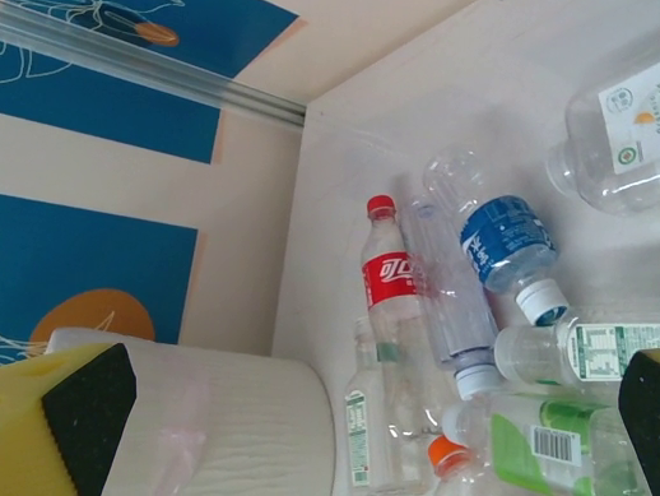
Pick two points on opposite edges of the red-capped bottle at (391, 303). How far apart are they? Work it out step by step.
Actual size: about 19.1 cm
Endpoints: (370, 234), (431, 433)
Size in the image = sqrt((431 - 370)^2 + (433 - 234)^2) = 208 px
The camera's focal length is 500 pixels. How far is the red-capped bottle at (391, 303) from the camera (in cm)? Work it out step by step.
Distance from the camera = focal length * actual size / size in the image = 500 * 19.1 / 208 = 45.9 cm
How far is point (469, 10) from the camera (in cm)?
54.4
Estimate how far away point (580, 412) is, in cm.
28.7
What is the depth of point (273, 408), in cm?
53.9
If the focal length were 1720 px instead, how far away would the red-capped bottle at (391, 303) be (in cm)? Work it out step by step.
Distance from the camera = focal length * actual size / size in the image = 1720 * 19.1 / 208 = 157.9 cm
